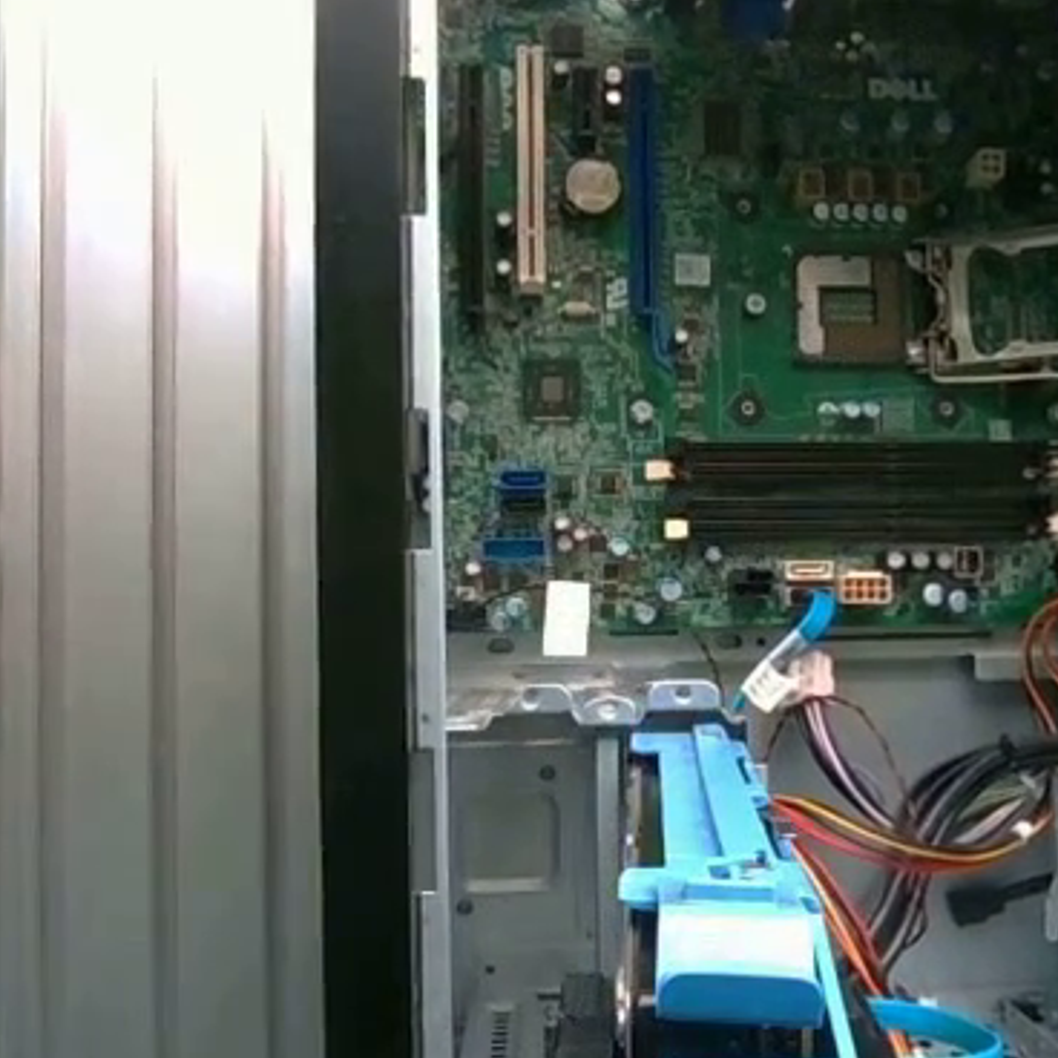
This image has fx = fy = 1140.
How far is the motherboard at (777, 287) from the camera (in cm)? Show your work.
Actual span ~ 22.9 cm
Edge pixels: (777, 7), (777, 622)
Span in pixels = 622 - 7 = 615 px
Depth = focal length * actual span / span in pixels = 1140 * 22.9 / 615 = 42.4 cm
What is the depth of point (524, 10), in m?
0.42
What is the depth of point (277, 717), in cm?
41.9
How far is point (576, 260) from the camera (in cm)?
41.4
